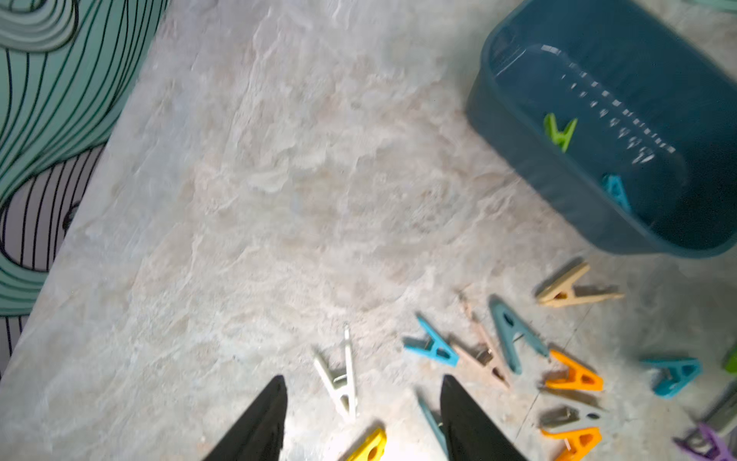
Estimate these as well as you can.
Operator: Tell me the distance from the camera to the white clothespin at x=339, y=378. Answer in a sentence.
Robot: Looking through the camera, the white clothespin at x=339, y=378 is about 9.1 inches away.
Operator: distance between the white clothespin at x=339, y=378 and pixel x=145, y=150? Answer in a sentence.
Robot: A string stretched from the white clothespin at x=339, y=378 to pixel x=145, y=150 would measure 11.7 inches.
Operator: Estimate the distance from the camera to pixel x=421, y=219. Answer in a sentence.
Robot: Relative to the camera, pixel x=421, y=219 sits at a depth of 10.3 inches.
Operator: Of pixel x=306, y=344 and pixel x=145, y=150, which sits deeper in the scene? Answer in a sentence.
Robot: Checking pixel x=306, y=344 against pixel x=145, y=150, the farther from the camera turns out to be pixel x=145, y=150.
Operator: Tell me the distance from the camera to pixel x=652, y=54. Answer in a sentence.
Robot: The scene depth at pixel x=652, y=54 is 9.6 inches.
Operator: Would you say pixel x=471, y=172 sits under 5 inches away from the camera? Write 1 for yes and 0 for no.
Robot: 0
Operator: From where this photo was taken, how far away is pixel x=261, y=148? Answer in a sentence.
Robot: The camera sees pixel x=261, y=148 at a depth of 10.8 inches.
